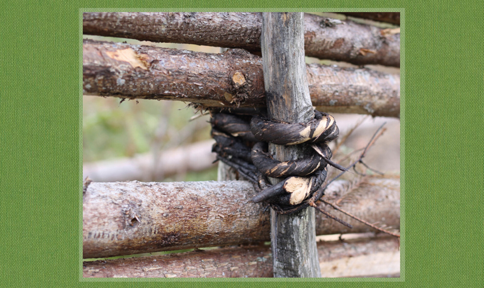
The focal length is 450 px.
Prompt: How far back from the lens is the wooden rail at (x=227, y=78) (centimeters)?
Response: 57.5 cm

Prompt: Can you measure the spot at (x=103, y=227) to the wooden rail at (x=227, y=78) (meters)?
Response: 0.236 m

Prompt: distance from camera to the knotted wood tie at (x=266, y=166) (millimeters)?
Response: 582 mm

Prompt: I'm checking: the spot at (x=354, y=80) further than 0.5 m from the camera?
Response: Yep

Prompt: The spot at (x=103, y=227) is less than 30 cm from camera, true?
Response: Nope

